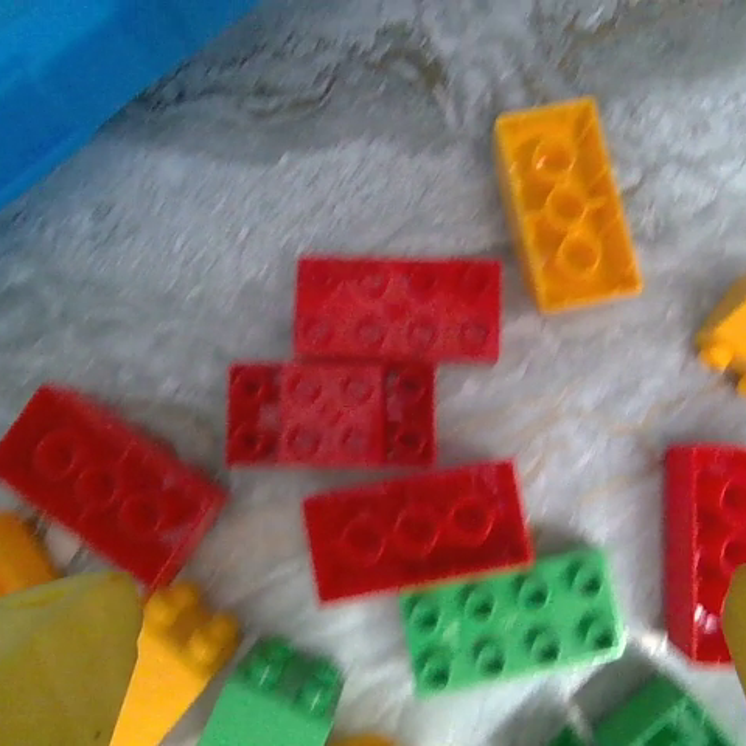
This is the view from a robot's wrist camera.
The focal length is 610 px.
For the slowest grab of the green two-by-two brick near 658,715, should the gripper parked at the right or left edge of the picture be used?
left
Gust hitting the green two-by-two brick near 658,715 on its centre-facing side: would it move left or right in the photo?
right
